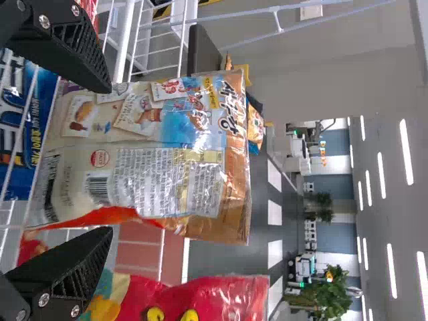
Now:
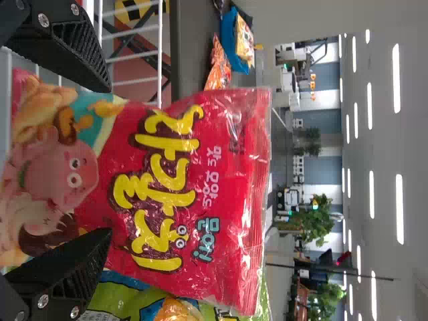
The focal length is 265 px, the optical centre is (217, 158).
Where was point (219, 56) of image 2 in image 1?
hidden
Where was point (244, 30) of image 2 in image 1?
[254, 117]
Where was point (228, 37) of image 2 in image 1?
hidden
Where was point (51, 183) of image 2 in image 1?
out of view
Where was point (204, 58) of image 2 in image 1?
hidden
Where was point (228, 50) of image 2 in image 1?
hidden
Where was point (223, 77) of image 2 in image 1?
hidden
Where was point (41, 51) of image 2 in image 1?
on the gripper
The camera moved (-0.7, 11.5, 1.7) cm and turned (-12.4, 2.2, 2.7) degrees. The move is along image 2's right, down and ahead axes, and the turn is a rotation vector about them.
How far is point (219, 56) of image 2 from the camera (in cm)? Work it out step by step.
Same point in image 1: hidden, so can't triangulate
Depth by eye ≈ 114.7 cm
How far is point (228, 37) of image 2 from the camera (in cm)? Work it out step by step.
Same point in image 1: hidden, so can't triangulate
Depth by eye ≈ 125.2 cm
